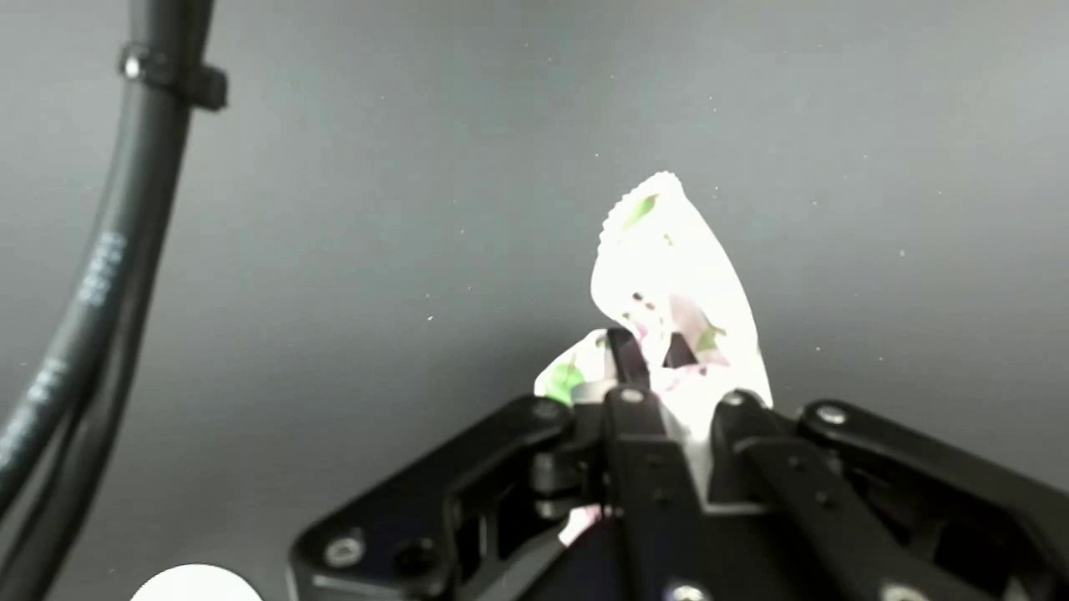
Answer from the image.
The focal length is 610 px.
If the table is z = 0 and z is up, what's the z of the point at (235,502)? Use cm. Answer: 0.0 cm
